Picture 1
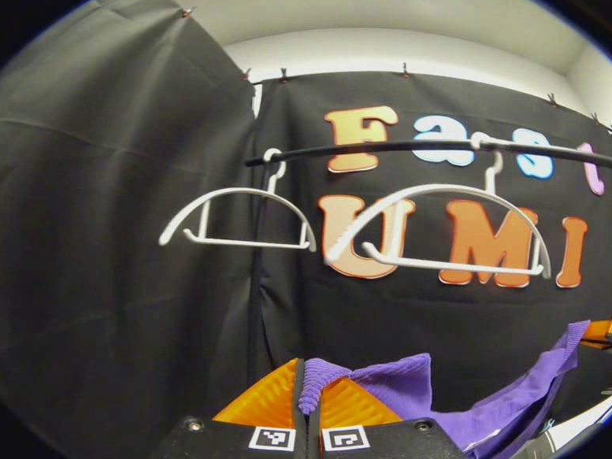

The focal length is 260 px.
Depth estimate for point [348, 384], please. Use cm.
10.3
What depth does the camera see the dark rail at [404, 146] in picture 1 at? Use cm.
30.8
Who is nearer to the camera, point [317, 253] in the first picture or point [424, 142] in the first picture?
point [424, 142] in the first picture
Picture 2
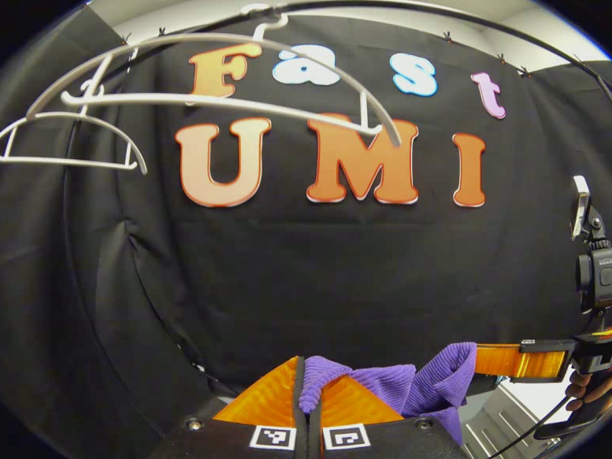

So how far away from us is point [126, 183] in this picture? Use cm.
71.3
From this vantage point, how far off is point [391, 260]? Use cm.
77.8
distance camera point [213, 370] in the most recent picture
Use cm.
86.7
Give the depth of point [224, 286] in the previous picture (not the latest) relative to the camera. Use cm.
77.9
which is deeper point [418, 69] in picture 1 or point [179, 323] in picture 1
point [418, 69] in picture 1
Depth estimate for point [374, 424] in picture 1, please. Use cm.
6.5
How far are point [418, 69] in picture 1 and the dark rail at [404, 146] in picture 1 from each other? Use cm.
90.8
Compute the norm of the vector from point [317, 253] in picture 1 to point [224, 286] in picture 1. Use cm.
35.4
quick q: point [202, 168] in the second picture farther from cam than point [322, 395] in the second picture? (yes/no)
Yes.
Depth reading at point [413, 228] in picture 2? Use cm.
75.9
